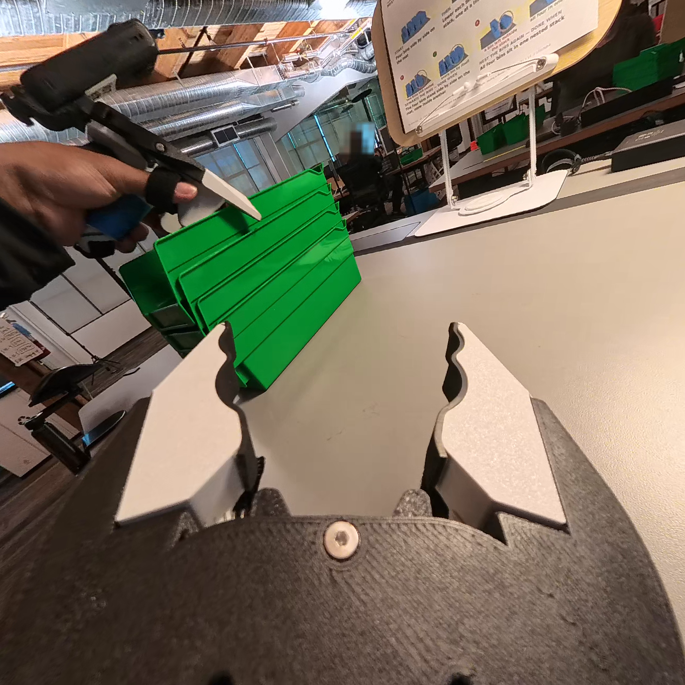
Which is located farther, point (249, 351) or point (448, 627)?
point (249, 351)

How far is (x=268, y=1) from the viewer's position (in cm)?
283.9

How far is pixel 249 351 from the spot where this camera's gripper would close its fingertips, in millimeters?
199

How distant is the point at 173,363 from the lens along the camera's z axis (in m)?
0.606

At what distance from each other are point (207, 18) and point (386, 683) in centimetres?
409.9

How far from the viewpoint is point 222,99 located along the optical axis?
16.126ft

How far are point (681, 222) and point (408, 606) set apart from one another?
1.289 feet

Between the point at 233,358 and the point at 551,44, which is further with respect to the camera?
the point at 551,44

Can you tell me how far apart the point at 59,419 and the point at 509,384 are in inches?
165.30

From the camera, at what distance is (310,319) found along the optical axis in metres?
0.399

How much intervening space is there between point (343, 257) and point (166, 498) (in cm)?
42.9

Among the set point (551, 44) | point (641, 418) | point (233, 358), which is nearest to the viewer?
point (233, 358)

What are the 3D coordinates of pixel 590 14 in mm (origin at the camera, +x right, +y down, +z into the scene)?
(308, -407, 356)

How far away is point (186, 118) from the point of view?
16.024 feet

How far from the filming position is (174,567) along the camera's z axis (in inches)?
1.83

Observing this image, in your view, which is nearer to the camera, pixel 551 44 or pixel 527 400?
pixel 527 400

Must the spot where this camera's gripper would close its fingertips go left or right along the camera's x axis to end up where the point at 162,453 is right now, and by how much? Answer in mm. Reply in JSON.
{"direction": "left", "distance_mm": 41}

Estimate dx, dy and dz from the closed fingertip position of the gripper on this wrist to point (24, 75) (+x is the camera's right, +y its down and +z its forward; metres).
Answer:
(-0.237, -0.185, 0.063)

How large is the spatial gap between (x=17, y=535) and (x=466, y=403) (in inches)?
131.10

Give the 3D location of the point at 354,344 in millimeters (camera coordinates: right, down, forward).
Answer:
(14, 2, 338)

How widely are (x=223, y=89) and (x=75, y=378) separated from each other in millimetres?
6182

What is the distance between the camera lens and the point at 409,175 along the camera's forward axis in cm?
470.9

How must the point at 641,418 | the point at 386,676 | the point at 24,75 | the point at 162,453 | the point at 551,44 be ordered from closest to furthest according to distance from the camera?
the point at 386,676 → the point at 162,453 → the point at 641,418 → the point at 24,75 → the point at 551,44

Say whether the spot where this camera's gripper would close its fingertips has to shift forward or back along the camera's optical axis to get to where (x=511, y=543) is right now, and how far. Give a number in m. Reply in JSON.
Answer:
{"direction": "back", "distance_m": 0.099}

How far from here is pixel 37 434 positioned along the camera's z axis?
0.475 metres

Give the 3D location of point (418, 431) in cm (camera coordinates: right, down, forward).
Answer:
(5.4, 6.3, 20.3)

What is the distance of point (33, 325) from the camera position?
456.4cm
